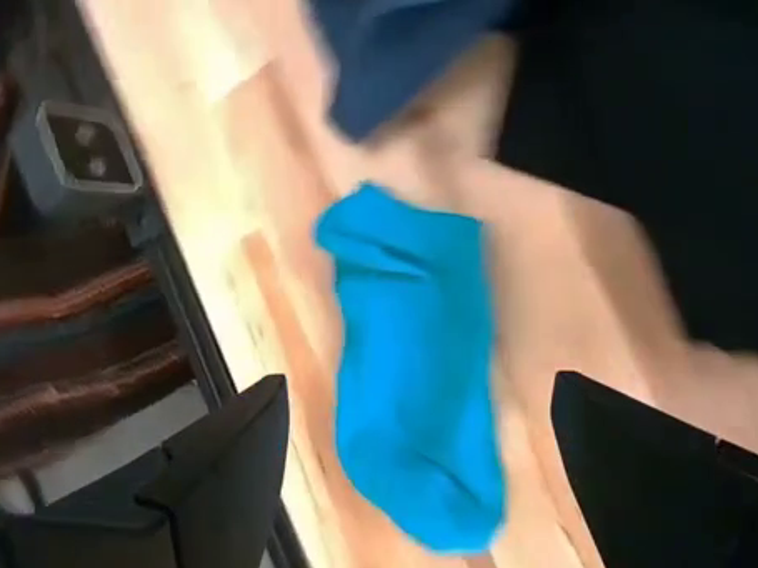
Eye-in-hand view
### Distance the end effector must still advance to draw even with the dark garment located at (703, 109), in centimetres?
10.7

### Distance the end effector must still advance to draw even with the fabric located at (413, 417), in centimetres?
10.5

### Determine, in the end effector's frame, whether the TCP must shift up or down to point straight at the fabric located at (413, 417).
down

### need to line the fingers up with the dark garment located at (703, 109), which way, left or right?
right

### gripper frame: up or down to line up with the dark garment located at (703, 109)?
up

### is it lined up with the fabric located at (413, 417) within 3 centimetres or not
No.

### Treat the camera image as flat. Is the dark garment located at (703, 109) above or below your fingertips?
Above.

